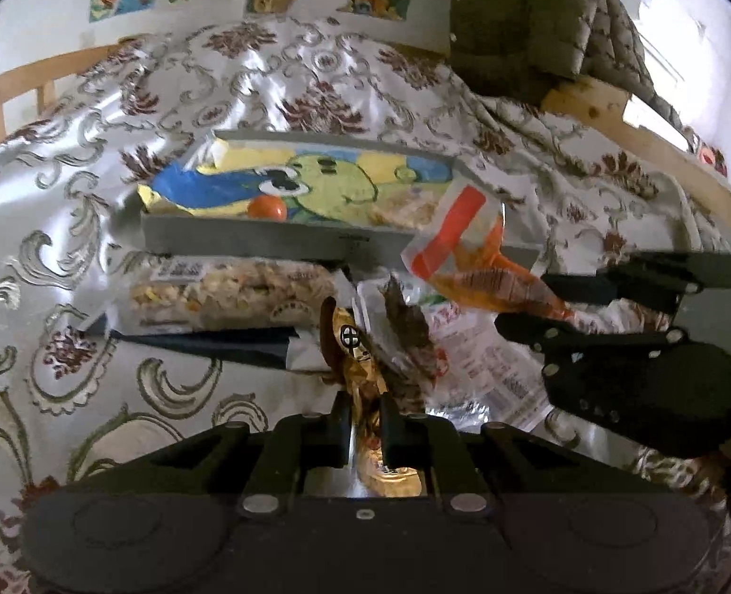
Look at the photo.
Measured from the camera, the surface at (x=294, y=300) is 200 millimeters away.
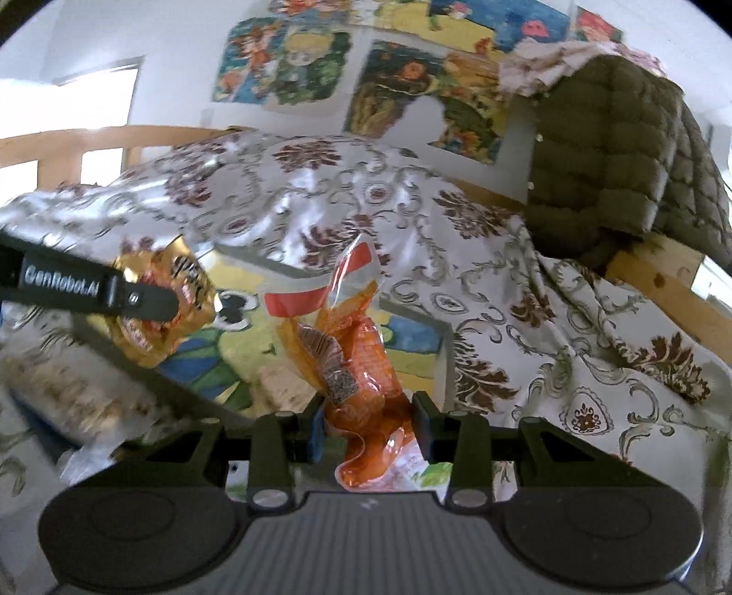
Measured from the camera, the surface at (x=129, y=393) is 213 millimeters away.
